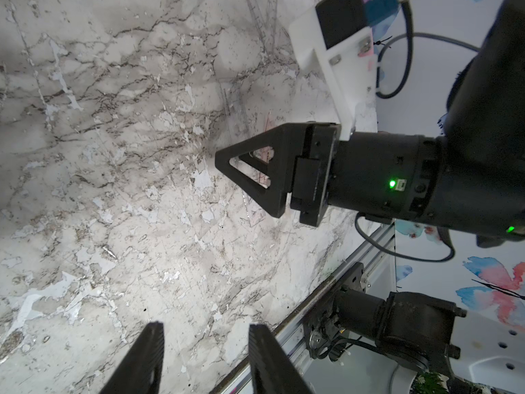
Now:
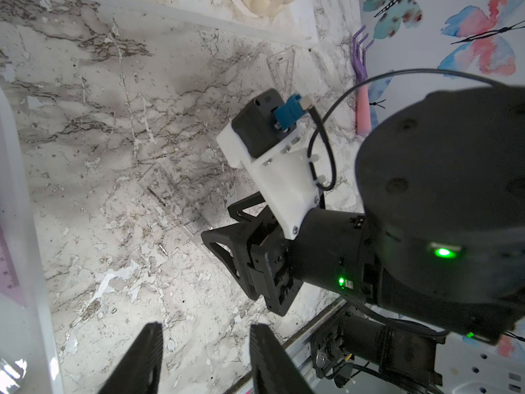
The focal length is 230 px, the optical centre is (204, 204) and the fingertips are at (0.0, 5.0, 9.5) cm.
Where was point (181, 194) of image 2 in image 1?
[128, 177]
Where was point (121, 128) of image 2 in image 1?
[21, 91]
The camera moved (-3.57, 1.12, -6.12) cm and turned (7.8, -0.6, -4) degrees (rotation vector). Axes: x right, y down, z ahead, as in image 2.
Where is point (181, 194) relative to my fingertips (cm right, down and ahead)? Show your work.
Match in image 1: (128, 177)
Lens distortion: small
With the camera's turn undone = (128, 177) rotated by (-7.8, 0.6, 4) degrees = (132, 203)
Disparity in x = 132 − 181 = -49 px
Pixels from centre = 132 − 204 = -72 px
Depth = (focal length × move right − pixels from centre × move ahead) / disparity = (230 × (-3.57) − (-72) × (-6.12)) / (-49) = (-821.1 − 440.64) / (-49) = -1261.74 / (-49) = 25.7 cm
Right of the camera = (x − centre x) × depth / focal length = (181 − 204) × 25.7 / 230 = -2.6 cm
Down from the camera = (y − centre y) × depth / focal length = (194 − 204) × 25.7 / 230 = -1.1 cm
From the fingertips = (right, down, depth) − fingertips = (-2.6, -1.1, 25.7) − (0.0, 5.0, 9.5) = (-2.6, -6.1, 16.2) cm
Between the fingers? no
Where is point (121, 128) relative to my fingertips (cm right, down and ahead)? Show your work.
Match in image 1: (21, 91)
Lens distortion: small
With the camera's turn undone = (21, 91) rotated by (-7.8, 0.6, 4) degrees = (42, 117)
Disparity in x = 42 − 121 = -79 px
Pixels from centre = 42 − 204 = -162 px
Depth = (focal length × move right − pixels from centre × move ahead) / disparity = (230 × (-3.57) − (-162) × (-6.12)) / (-79) = (-821.1 − 991.44) / (-79) = -1812.54 / (-79) = 22.9 cm
Right of the camera ≈ -8.3 cm
Down from the camera ≈ -7.0 cm
From the fingertips = (right, down, depth) − fingertips = (-8.3, -7.0, 22.9) − (0.0, 5.0, 9.5) = (-8.3, -12.0, 13.4) cm
Between the fingers? no
